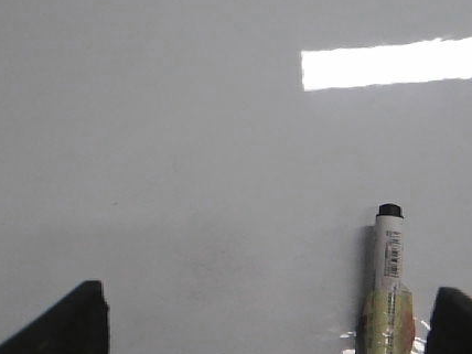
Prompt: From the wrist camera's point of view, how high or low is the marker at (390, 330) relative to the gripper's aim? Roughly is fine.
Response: down 11 centimeters

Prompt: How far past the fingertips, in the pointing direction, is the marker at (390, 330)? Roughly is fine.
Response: approximately 14 centimeters

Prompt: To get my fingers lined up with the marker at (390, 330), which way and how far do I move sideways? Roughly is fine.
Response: right 7 centimeters

